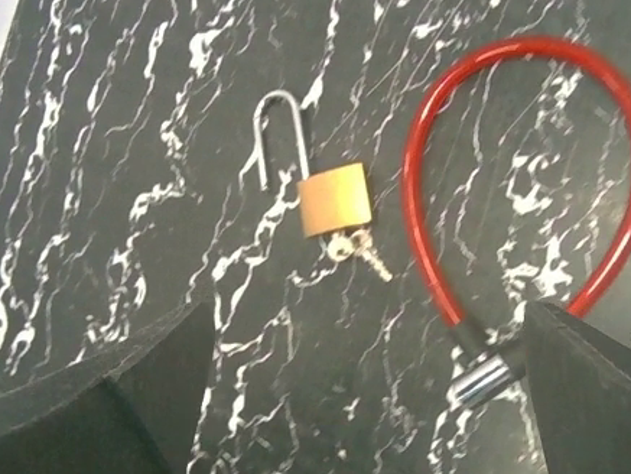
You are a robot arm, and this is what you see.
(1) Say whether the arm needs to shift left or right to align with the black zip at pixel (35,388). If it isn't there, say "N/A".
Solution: N/A
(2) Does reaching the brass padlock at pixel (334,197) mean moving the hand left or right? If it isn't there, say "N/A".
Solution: left
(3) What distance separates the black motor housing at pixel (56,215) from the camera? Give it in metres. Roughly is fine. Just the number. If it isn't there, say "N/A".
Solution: N/A
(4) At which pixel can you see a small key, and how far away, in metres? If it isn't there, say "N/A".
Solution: (341,247), 0.47m
